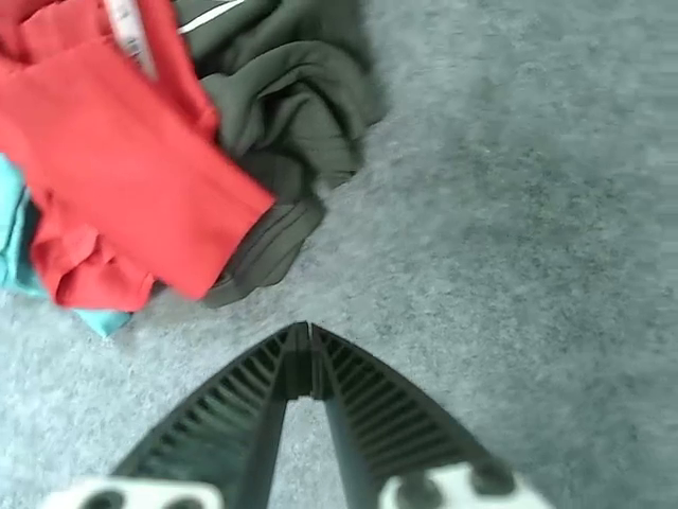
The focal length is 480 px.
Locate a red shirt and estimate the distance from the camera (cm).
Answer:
(127, 169), 17.8 cm

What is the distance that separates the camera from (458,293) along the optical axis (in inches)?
9.61

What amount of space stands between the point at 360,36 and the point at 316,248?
0.103 m

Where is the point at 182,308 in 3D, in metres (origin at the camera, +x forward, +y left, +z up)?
(0.249, 0.076, -0.029)

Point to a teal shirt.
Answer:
(14, 249)

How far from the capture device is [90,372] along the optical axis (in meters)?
0.255

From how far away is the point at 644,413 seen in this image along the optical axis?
0.820 feet

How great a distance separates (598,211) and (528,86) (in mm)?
69

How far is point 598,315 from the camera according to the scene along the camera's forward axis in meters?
0.243

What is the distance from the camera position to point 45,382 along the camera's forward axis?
0.257 meters

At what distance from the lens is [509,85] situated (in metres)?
0.229

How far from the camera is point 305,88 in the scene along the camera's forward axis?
0.204 meters

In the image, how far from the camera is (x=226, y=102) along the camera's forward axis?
0.189 meters

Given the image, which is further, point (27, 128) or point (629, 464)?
point (629, 464)

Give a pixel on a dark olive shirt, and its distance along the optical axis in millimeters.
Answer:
(286, 105), 204 millimeters

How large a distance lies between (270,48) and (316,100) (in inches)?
1.08

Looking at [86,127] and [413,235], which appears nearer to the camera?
[86,127]

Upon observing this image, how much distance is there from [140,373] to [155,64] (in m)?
0.157

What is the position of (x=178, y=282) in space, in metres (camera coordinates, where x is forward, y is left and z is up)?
(0.199, 0.063, -0.013)
